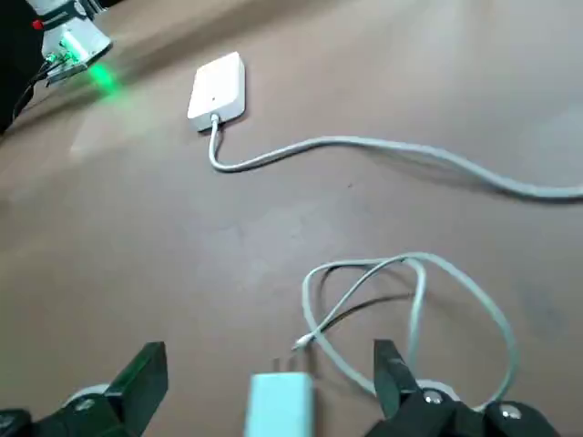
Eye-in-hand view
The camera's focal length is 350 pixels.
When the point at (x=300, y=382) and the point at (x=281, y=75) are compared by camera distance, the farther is the point at (x=281, y=75).
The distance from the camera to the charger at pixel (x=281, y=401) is 23.9 cm.
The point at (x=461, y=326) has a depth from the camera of 25.1 cm.
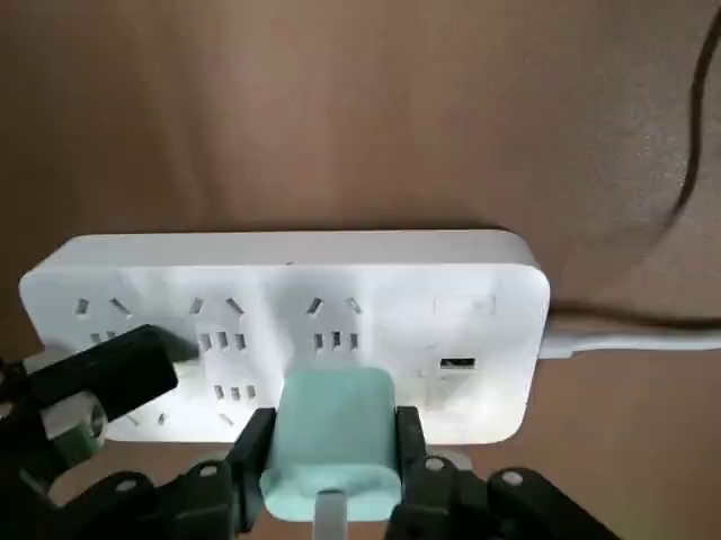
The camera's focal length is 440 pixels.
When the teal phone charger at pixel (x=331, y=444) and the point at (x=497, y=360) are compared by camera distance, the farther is the point at (x=497, y=360).
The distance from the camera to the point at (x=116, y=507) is 9.4 cm.
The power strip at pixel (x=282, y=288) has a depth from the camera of 14.4 cm.
